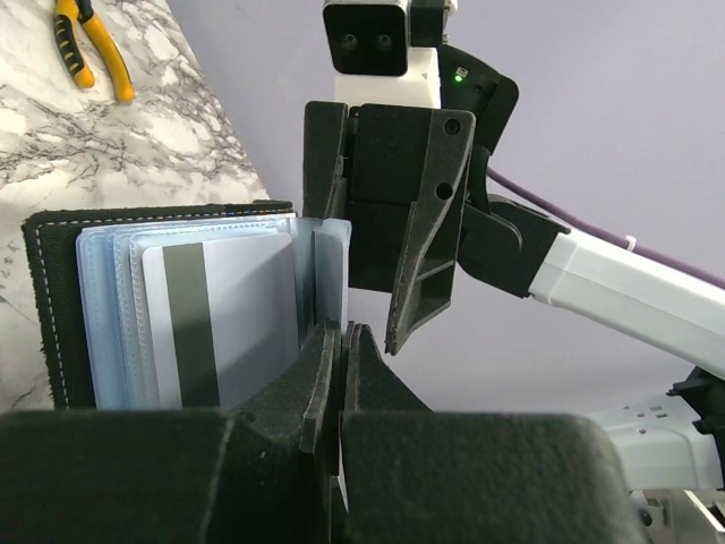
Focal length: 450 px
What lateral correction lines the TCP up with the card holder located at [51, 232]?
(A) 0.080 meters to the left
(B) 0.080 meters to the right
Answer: A
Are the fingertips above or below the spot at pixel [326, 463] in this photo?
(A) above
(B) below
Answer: A
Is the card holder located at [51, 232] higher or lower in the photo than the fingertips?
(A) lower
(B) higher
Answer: B
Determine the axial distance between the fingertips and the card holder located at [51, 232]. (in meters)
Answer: 0.005 meters
